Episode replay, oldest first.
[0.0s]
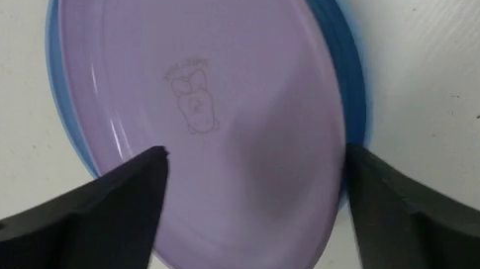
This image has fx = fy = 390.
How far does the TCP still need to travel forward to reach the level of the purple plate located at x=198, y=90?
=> The forward offset of the purple plate located at x=198, y=90 from the gripper's fingertips along the gripper's axis is 2.2 inches.
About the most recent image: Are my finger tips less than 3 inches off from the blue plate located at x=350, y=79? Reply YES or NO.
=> YES
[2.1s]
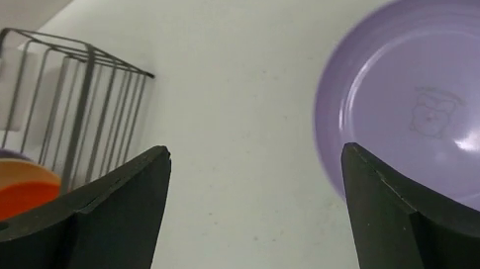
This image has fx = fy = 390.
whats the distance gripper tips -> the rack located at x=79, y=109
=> The rack located at x=79, y=109 lies roughly 13.4 inches from the fingertips.
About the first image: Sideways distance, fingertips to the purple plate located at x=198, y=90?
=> The arm's lateral step to align the jaws with the purple plate located at x=198, y=90 is 1.2 inches to the left.
